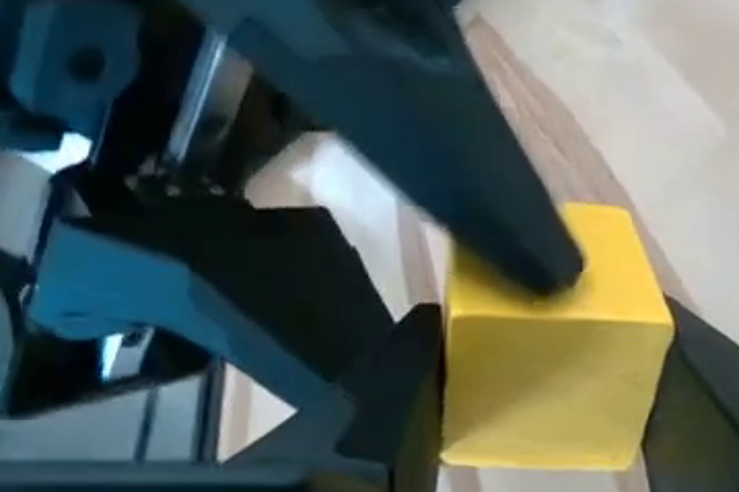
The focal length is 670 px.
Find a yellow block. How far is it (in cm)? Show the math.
Pixel: (554, 338)
Edge pixels: (446, 331), (672, 340)
Apparent span = sqrt((672 - 446)**2 + (340 - 331)**2) = 226 px
True span ~ 2.9 cm
Depth = focal length * true span / apparent span = 670 * 2.9 / 226 = 8.6 cm
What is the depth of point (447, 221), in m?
0.085
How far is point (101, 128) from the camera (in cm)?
12.9
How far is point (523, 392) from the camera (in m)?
0.088
